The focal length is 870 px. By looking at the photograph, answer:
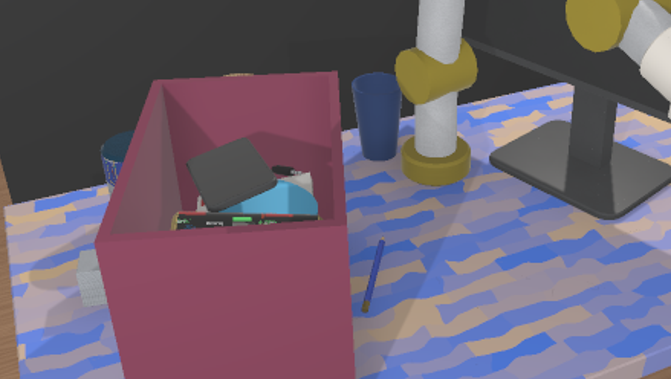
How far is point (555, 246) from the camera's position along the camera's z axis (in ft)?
3.421

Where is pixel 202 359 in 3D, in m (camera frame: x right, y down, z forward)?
(-0.114, 0.148, 0.797)

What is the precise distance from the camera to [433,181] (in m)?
1.163

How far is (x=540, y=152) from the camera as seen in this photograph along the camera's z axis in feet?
3.978

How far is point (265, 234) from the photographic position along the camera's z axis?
0.727 metres

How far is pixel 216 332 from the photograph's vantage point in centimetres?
78.1

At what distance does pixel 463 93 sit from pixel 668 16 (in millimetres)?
943

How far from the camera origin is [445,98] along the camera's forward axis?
1.121 meters

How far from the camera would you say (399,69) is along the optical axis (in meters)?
1.127

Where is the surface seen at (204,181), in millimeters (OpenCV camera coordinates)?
(-128, -9, 883)

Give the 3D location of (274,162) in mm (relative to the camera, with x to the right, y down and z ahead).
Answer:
(-70, -31, 1027)

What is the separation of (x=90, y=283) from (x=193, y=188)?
150 mm

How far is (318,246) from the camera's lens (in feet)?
2.412

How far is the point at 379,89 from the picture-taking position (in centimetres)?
123.4
